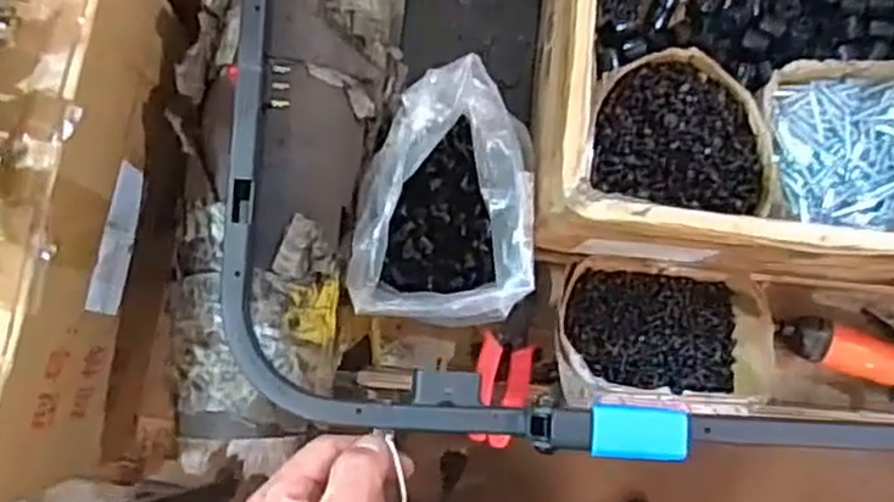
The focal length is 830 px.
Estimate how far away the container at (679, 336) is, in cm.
68.4
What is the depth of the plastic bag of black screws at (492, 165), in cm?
63.2
